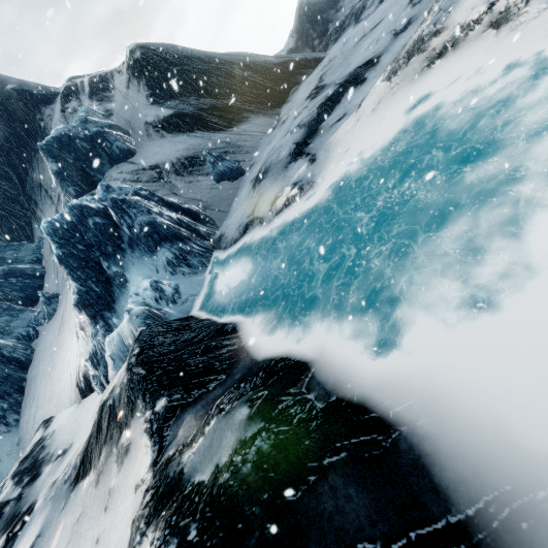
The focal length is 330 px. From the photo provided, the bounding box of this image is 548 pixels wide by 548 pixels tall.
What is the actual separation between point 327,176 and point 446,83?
3098 mm

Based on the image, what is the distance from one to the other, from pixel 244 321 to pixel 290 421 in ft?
11.6

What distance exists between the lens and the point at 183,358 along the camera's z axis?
6.59m

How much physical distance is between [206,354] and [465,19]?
8863mm

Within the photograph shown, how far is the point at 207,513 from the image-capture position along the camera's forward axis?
334 cm

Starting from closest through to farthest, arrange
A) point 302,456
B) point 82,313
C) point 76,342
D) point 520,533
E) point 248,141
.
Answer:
point 520,533 → point 302,456 → point 82,313 → point 76,342 → point 248,141

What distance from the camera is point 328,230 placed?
719 centimetres

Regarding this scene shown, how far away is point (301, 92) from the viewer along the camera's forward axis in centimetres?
1883

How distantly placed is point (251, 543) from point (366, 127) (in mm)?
8591

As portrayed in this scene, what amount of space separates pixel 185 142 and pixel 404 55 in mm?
13423

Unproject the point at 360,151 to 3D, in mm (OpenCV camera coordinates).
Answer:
(2070, -2968, 7902)

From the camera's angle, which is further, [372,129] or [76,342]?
[76,342]

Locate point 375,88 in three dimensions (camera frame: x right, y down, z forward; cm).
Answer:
(286, -529, 927)

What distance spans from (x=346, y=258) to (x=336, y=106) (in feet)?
22.9

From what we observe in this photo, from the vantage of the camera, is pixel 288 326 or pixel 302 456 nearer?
pixel 302 456

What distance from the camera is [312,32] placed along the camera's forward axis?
98.4ft

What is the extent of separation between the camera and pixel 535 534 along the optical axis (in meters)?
2.14

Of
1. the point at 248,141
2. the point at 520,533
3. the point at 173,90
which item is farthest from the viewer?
the point at 173,90

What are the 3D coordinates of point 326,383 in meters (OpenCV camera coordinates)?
(0.63, 1.32, 4.11)

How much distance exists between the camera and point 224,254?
1175 cm

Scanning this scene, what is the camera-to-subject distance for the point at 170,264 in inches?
489

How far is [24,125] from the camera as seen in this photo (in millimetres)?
30051

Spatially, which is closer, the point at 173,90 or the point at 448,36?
the point at 448,36
